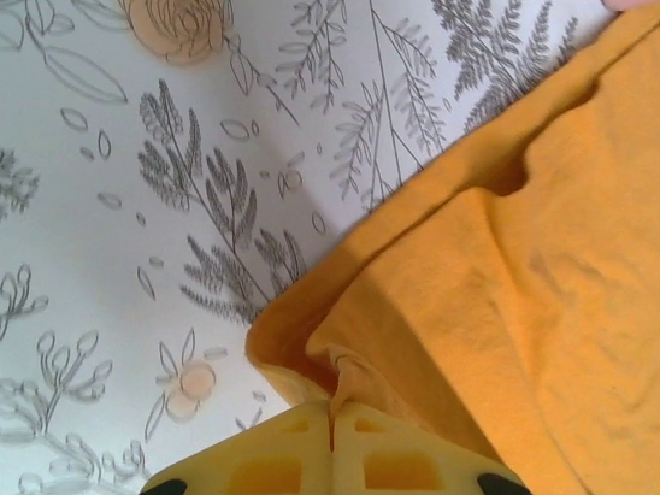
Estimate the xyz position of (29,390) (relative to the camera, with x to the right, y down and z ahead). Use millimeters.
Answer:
(-76, 36, 115)

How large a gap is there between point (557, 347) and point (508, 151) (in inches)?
3.86

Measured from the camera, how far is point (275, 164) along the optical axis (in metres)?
0.145

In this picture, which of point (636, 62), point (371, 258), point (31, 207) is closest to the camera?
point (31, 207)

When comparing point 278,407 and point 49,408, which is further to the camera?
point 278,407

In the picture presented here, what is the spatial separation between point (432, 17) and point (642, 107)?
0.461 ft

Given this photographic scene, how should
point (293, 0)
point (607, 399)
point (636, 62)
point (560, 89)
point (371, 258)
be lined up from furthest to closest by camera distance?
point (607, 399) → point (636, 62) → point (560, 89) → point (371, 258) → point (293, 0)

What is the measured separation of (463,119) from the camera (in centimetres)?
18.5

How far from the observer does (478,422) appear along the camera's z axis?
7.72 inches

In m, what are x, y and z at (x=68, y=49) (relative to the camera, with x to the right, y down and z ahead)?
(-0.065, -0.049, 0.114)

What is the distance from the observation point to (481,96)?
0.189 metres

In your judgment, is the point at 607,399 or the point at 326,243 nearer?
the point at 326,243

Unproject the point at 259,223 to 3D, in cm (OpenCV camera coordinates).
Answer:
(-2.2, -0.7, 14.4)

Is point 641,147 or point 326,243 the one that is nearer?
point 326,243

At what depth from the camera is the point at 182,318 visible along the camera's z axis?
13.4 cm

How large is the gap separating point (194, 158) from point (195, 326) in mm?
49

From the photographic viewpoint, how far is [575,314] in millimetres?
228

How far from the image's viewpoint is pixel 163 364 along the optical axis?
0.132 m

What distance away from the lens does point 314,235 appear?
0.154 m

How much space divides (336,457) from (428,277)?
0.114 m

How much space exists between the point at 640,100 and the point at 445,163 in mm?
135

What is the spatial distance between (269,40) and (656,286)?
25.6cm

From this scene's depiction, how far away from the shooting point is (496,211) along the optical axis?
18.9 cm
